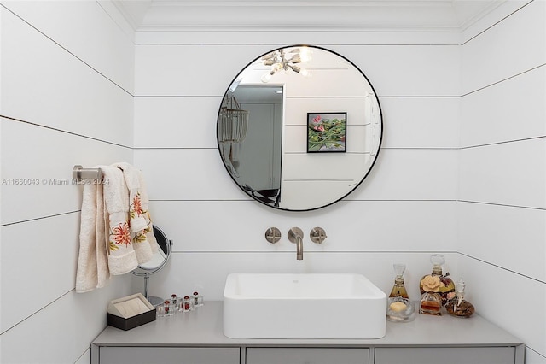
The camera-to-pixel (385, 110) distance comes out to 8.1 feet.
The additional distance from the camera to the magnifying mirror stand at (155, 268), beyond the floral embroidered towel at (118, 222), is 1.4 feet.
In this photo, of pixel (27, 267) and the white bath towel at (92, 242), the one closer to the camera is pixel (27, 267).
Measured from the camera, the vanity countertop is 6.9 feet away.
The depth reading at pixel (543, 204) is 6.4 feet.
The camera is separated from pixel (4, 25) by 5.0 feet.
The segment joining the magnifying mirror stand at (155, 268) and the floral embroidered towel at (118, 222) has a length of 1.6 feet.
